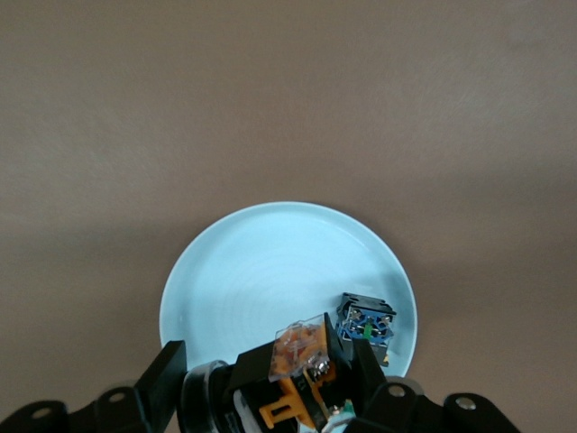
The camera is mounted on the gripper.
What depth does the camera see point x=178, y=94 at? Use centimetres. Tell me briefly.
Somewhere near 24.8 centimeters.
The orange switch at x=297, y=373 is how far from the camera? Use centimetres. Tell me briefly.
Looks like 12.3 centimeters.
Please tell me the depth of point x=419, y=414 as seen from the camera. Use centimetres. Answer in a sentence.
That's 10.1 centimeters.
